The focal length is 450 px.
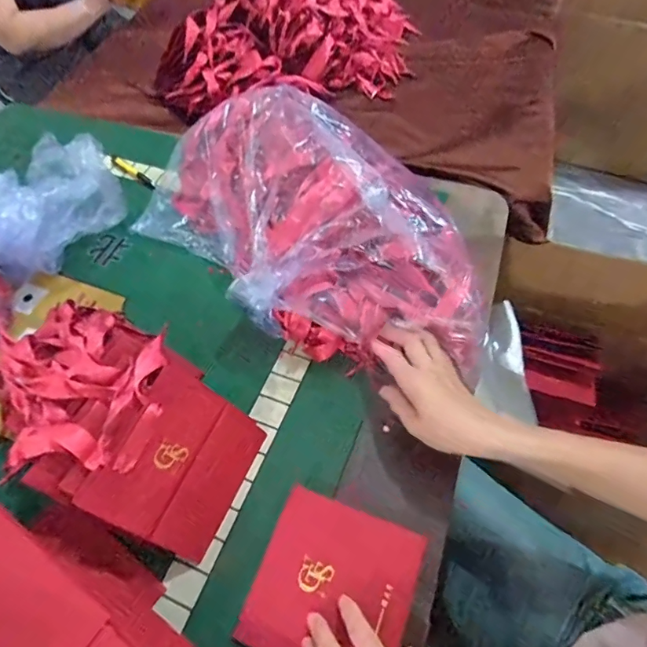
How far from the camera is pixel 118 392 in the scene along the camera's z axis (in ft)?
1.383

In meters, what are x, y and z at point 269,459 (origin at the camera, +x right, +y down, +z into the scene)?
(-0.058, 0.146, 0.483)

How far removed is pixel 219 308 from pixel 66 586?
0.340 metres

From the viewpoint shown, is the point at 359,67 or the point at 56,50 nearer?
the point at 359,67

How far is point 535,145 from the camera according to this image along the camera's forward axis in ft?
2.315

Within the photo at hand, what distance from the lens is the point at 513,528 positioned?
0.517 m

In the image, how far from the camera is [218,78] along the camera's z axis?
0.780 m

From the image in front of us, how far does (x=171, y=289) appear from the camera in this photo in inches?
24.44

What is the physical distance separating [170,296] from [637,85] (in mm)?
1353

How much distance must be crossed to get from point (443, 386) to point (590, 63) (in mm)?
1214

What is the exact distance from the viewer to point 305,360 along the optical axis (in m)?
0.539

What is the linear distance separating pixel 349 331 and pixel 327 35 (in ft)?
2.028

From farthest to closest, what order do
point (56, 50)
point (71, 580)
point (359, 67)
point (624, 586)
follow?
1. point (56, 50)
2. point (359, 67)
3. point (624, 586)
4. point (71, 580)

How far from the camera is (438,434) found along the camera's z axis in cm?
42.1

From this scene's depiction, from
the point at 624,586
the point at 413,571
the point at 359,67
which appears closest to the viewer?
the point at 413,571

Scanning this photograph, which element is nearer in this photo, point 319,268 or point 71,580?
point 71,580

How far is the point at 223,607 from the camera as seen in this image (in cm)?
42.3

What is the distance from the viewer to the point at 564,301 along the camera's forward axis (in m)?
0.800

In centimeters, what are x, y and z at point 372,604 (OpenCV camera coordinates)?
(4.4, 25.4, 40.8)

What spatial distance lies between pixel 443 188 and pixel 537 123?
22.2cm

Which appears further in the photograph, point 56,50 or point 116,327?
point 56,50

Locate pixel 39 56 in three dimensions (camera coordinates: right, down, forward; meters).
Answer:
(-0.672, -0.631, 1.067)

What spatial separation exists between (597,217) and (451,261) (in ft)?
3.205
